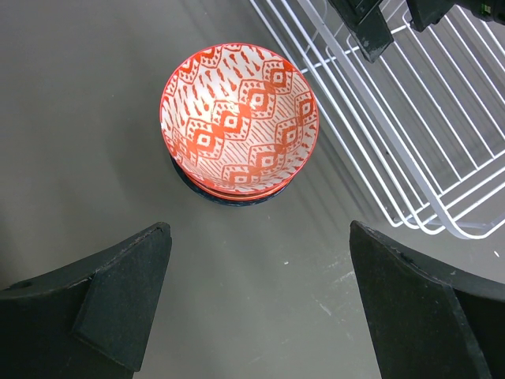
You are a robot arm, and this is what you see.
How far sideways must you move the gripper to be aligned with the red-and-white patterned bowl at column 239, row 118? [centimeters]
Answer:
1.7cm to the left
Looking at the image, how far left or right of the fingertips is the rack at column 420, row 112? [centimeters]
Answer:
19.7cm to the right
If I'm looking through this camera, how far away is the red-and-white patterned bowl at column 239, row 118? [centimeters]
Answer:
Approx. 27.2cm
